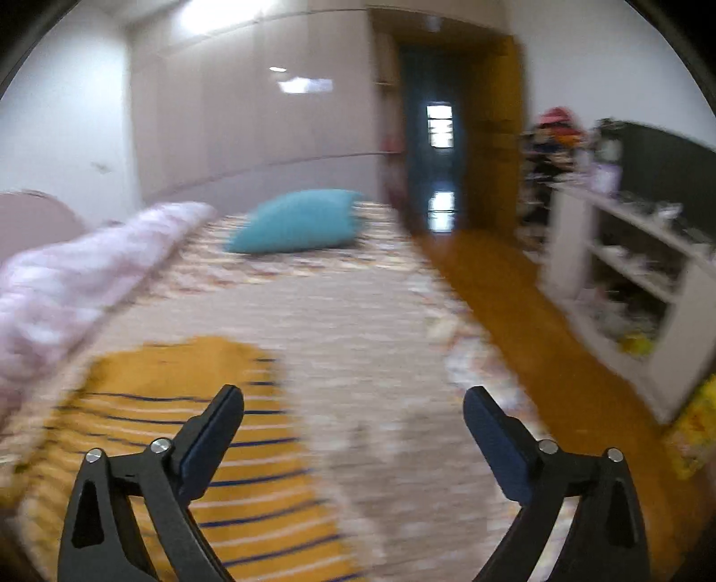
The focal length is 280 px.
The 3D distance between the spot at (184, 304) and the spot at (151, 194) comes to 198.6 cm.
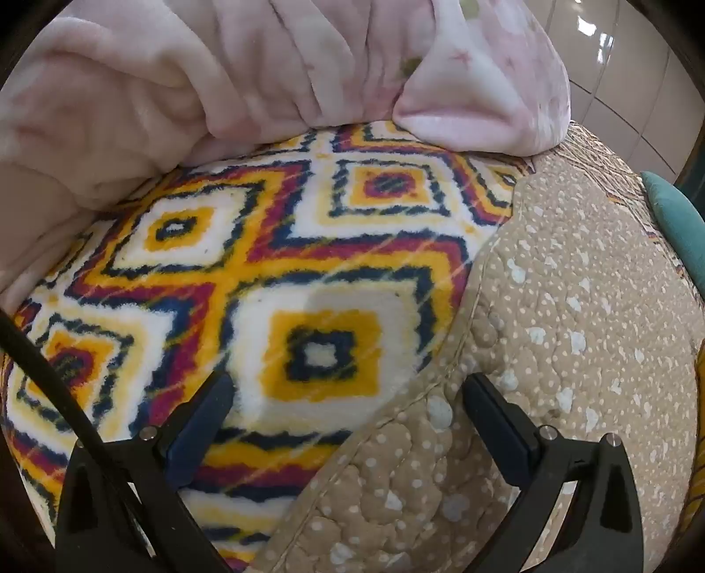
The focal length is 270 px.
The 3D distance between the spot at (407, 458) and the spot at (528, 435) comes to 4.4 cm.
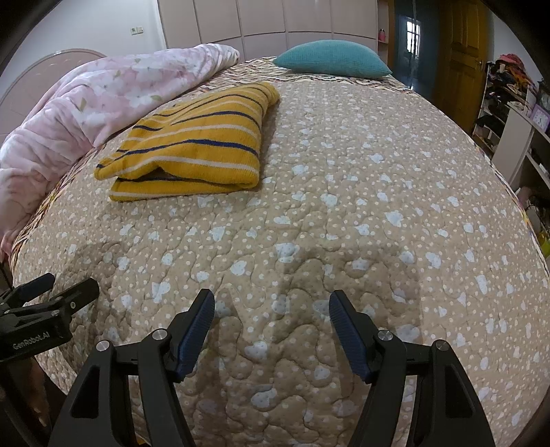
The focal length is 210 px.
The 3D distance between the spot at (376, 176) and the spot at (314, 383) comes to 18.9 cm.
